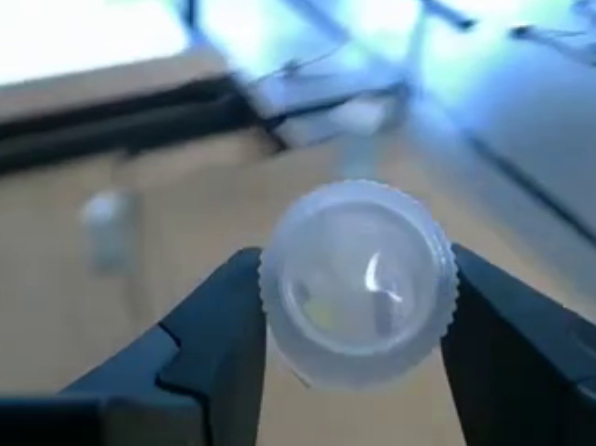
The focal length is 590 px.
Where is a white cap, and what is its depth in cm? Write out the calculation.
Location: (356, 257)
Endpoints: (359, 181), (359, 386)
Apparent span = 386 - 181 = 205 px
Actual span: about 3.4 cm
Distance from the camera = focal length * actual span / apparent span = 590 * 3.4 / 205 = 9.8 cm
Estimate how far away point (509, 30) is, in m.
2.966
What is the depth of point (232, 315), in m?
0.078
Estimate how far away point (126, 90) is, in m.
0.677
